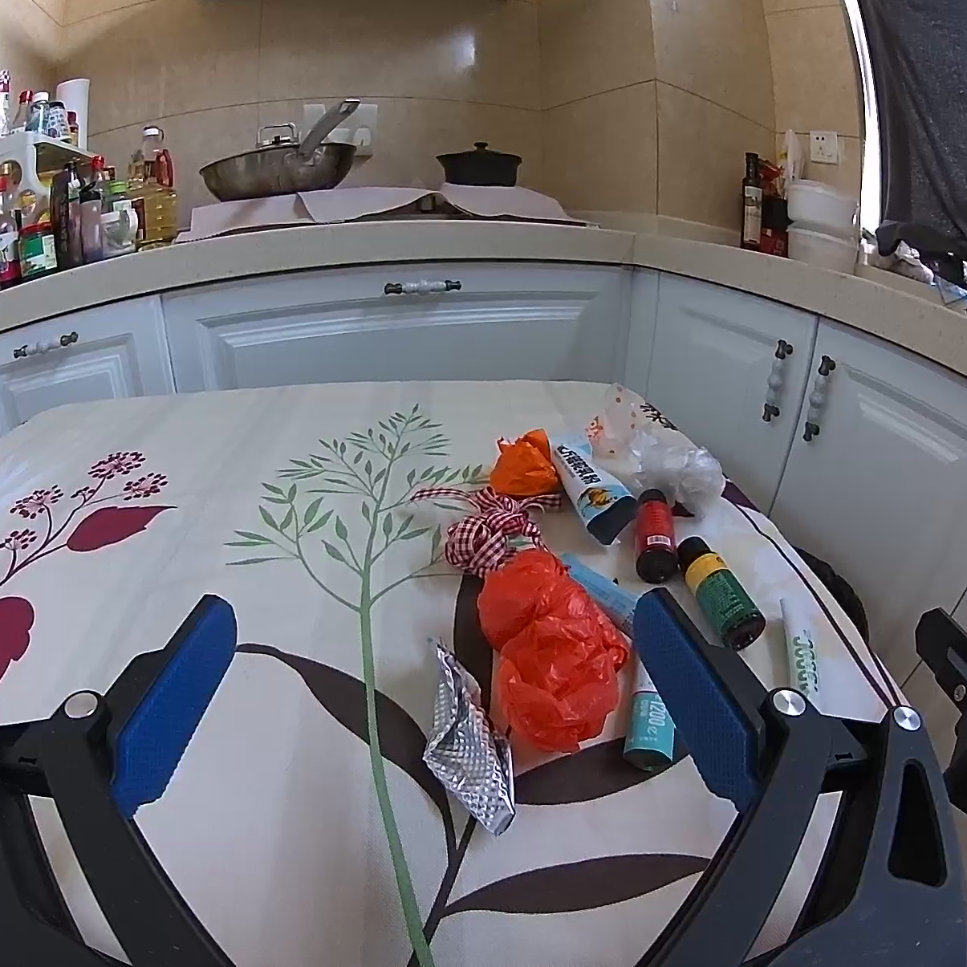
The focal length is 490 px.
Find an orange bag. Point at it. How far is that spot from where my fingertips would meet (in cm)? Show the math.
Where the fingertips would meet: pixel (432, 591), depth ≈ 13.1 cm
Orange bag: pixel (522, 472), depth ≈ 29.5 cm
Ahead = object depth − fingertip depth = 29.5 − 13.1 = 16.4 cm
Right of the fingertips ≈ 5.4 cm
Down from the fingertips ≈ -2.9 cm
Straight-line distance = √(ahead² + right² + down²) = √(16.4² + 5.4² + (-2.9)²) = 17.5 cm
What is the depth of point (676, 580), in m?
0.24
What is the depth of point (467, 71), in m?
1.02
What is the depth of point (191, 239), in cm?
63.5
